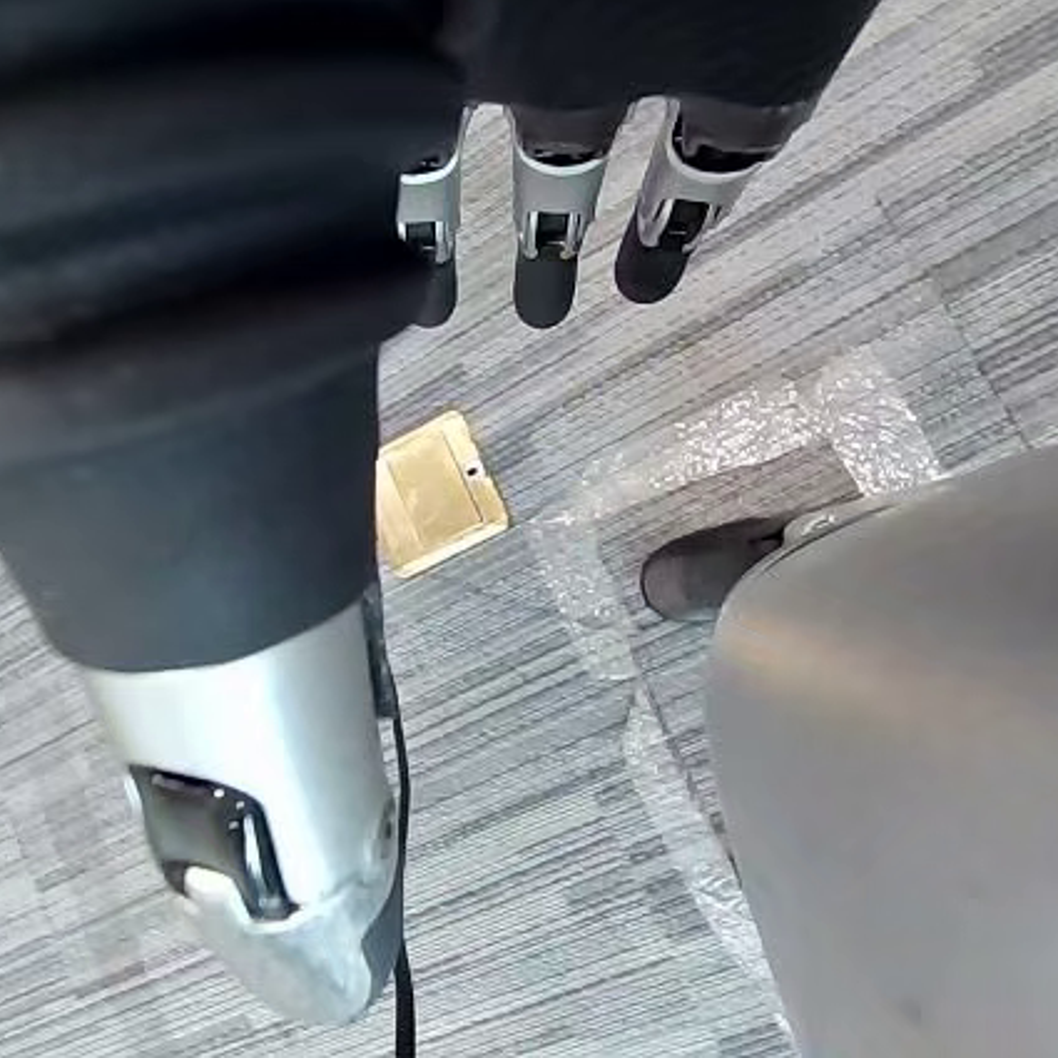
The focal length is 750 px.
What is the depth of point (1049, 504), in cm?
12.0
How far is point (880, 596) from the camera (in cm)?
13.8
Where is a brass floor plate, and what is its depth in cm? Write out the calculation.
Pixel: (439, 494)
Opposite edges: (398, 438), (456, 554)
Size in the image = sqrt((456 - 398)**2 + (554 - 438)**2) = 130 px
True size ~ 11.3 cm
Depth = focal length * true size / size in the image = 750 * 11.3 / 130 = 65.2 cm
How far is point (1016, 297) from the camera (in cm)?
52.7
